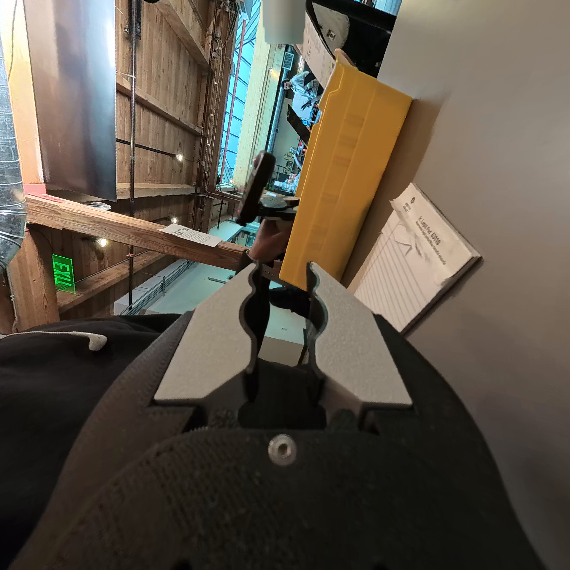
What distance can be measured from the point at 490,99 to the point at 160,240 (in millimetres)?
1985

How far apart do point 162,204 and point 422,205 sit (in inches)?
221.18

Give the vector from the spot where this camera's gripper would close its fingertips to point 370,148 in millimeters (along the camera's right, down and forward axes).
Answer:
(110, -162, 157)

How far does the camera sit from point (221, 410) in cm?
6.0

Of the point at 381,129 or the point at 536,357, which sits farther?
the point at 381,129

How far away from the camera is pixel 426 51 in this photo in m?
0.292

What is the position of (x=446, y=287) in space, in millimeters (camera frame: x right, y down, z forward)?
(111, 2, 164)

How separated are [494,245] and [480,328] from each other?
0.049 meters

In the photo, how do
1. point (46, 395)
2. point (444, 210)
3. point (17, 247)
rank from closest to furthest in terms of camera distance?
1. point (444, 210)
2. point (46, 395)
3. point (17, 247)

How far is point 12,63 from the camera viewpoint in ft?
4.551

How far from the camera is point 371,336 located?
0.083 meters

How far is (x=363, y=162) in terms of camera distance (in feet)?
1.038

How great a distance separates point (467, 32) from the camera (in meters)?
0.219

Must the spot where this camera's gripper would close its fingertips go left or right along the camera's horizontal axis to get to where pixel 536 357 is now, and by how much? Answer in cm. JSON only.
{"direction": "right", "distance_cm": 11.2}

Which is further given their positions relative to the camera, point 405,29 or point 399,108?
point 405,29

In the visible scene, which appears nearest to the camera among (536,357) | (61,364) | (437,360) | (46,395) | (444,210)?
(536,357)

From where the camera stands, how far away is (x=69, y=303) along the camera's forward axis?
9.007 ft

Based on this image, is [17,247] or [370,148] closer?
[370,148]

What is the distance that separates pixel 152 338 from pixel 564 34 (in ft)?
1.549

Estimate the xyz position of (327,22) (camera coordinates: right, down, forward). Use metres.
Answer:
(0.212, -1.317, 1.200)

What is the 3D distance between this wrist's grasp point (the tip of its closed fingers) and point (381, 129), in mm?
264

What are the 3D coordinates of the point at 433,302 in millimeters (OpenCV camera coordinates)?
(108, 13, 174)

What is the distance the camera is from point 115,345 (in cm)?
33.7

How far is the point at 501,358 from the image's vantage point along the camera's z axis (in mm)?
121

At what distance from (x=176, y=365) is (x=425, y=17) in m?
0.507

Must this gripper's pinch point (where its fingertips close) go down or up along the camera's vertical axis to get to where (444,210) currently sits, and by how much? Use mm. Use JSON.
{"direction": "up", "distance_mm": 45}

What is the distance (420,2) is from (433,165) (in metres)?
0.332
